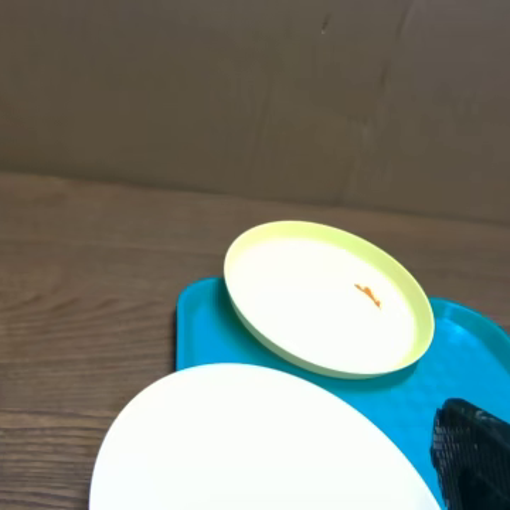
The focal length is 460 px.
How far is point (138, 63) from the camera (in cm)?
52.8
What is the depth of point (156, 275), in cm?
43.4
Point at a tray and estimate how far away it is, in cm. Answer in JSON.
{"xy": [475, 367], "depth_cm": 38.9}
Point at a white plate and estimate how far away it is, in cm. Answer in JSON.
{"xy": [233, 438], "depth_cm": 27.1}
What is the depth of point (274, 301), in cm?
39.8
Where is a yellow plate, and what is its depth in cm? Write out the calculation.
Pixel: (330, 303)
Endpoints: (228, 251), (425, 350)
Apparent size = √((425 - 228)² + (350 - 251)²) = 220 px
Actual size ≈ 18.1 cm
Distance = focal length × actual size / apparent size = 460 × 18.1 / 220 = 37.8 cm
